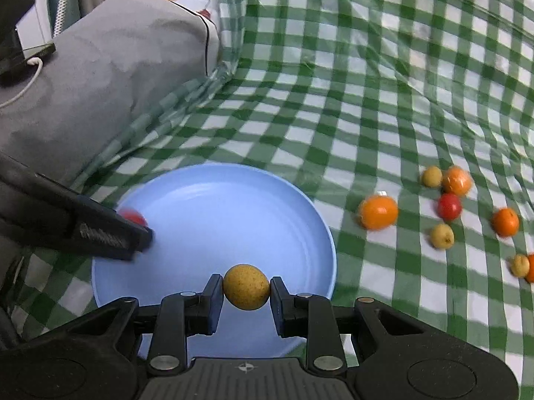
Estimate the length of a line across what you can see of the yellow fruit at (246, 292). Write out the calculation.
Physical span: about 2.4 cm
Edge pixels: (246, 264), (246, 310)
Apparent span = 310 - 264 = 46 px
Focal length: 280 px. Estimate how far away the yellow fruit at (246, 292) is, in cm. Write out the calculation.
Distance from the camera = focal length * physical span / apparent span = 280 * 2.4 / 46 = 14.6 cm
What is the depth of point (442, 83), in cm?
37.1
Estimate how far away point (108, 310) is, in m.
0.08
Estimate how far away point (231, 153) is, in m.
0.31
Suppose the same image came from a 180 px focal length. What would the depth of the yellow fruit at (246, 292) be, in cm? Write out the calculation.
Distance from the camera = focal length * physical span / apparent span = 180 * 2.4 / 46 = 9.4 cm
